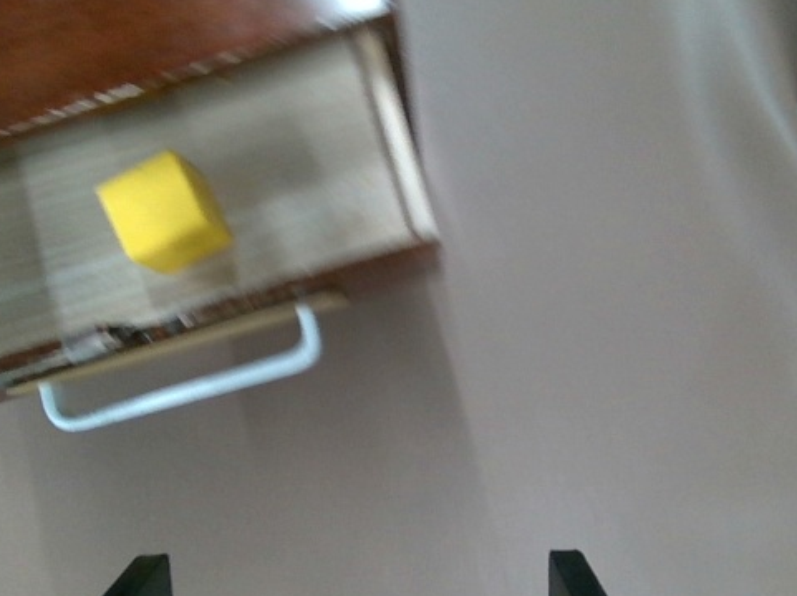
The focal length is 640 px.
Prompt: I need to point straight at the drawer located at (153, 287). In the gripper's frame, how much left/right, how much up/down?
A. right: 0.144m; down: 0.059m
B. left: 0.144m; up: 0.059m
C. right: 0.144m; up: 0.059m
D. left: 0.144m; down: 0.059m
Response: B

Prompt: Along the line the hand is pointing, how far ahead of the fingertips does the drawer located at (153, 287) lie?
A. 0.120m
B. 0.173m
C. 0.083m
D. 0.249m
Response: D

